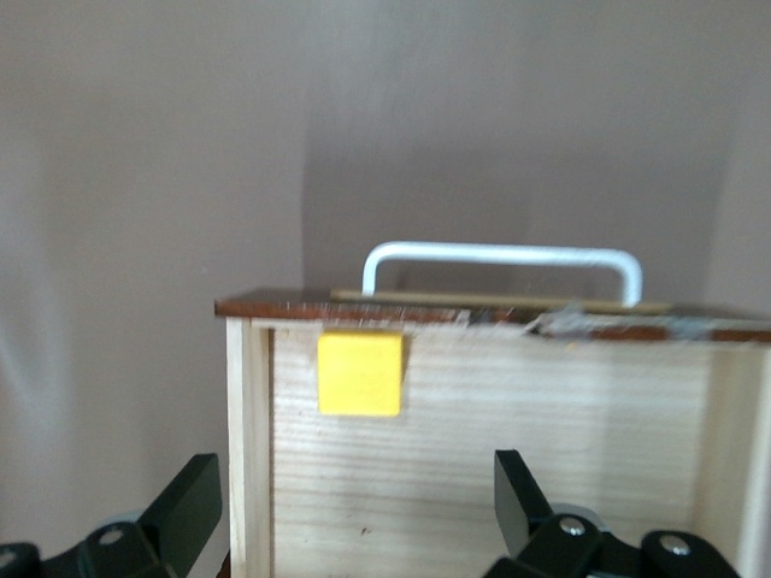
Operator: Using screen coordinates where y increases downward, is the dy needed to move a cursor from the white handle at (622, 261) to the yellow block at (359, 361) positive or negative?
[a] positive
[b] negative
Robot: a
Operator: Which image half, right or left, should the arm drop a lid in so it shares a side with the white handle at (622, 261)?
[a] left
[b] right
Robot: b
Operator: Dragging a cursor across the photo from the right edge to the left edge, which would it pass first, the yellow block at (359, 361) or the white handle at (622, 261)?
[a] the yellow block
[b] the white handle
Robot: b
